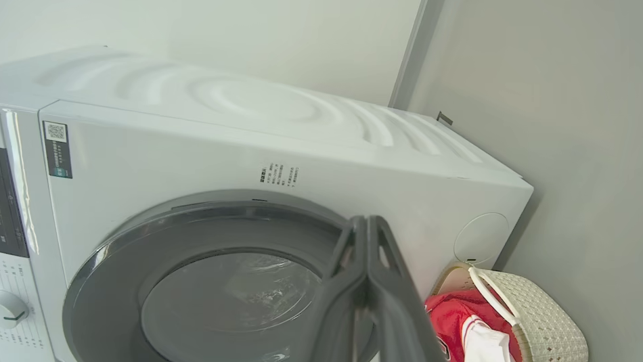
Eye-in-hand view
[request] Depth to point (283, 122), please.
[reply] approx. 41.1 cm
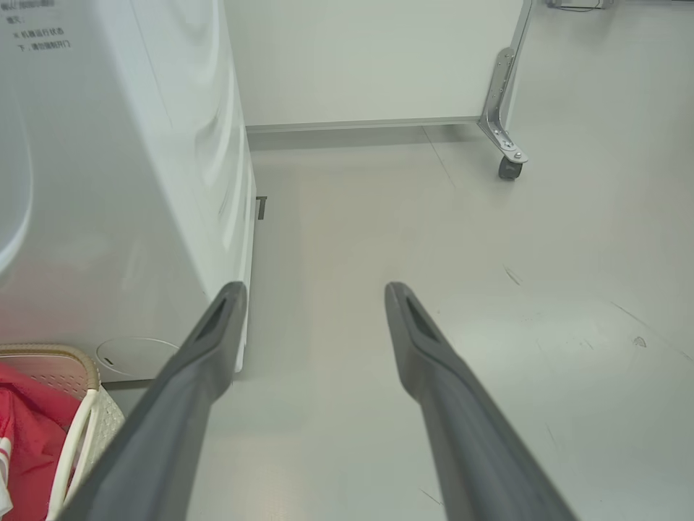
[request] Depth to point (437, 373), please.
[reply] approx. 7.8 cm
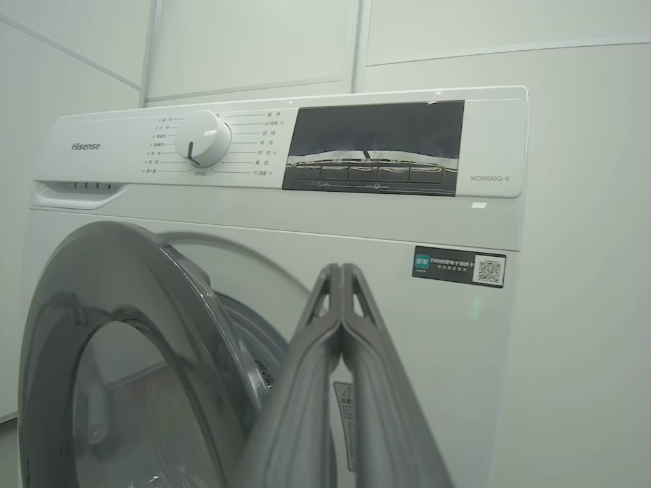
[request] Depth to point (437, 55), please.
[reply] approx. 80.2 cm
